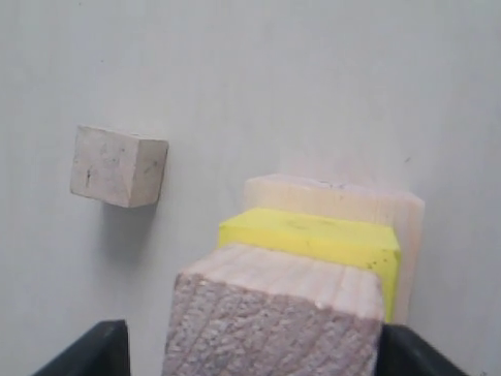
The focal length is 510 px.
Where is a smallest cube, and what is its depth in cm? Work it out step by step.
Position in the image: (118, 166)
Endpoints: (72, 160), (164, 177)
Size in pixels = √((164 - 72)² + (177 - 160)²) = 94 px
Real size ≈ 5.5 cm
Depth = focal length × real size / size in pixels = 510 × 5.5 / 94 = 29.8 cm
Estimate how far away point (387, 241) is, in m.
0.175
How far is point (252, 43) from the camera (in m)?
0.299
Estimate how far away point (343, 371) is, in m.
0.115
